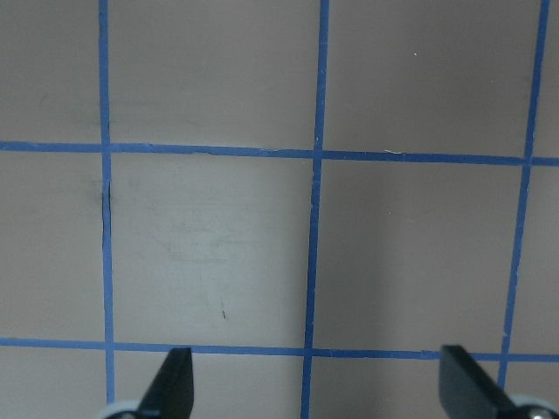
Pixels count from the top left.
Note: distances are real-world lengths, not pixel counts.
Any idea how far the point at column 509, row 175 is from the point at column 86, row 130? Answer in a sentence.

A string stretched from the point at column 509, row 175 to the point at column 86, row 130 would measure 48.4 cm.

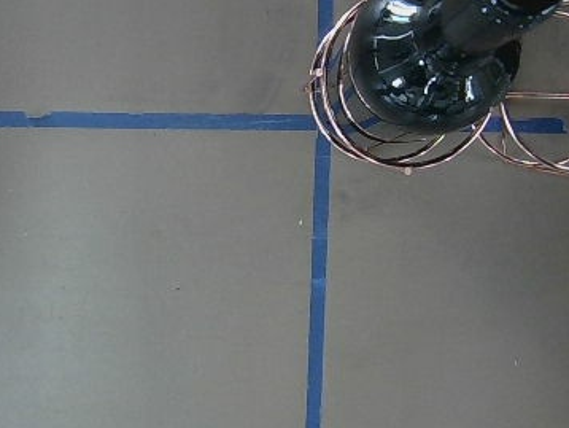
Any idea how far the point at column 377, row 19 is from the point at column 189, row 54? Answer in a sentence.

A string stretched from the point at column 377, row 19 to the point at column 189, row 54 would measure 18.8 cm.

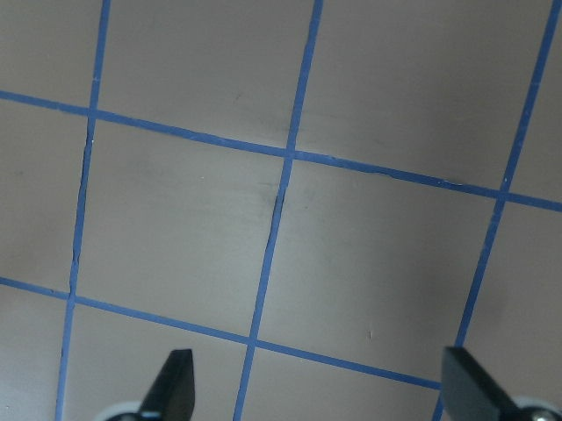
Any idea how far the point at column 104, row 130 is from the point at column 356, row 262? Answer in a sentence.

A string stretched from the point at column 104, row 130 to the point at column 356, row 262 would measure 33.9 cm.

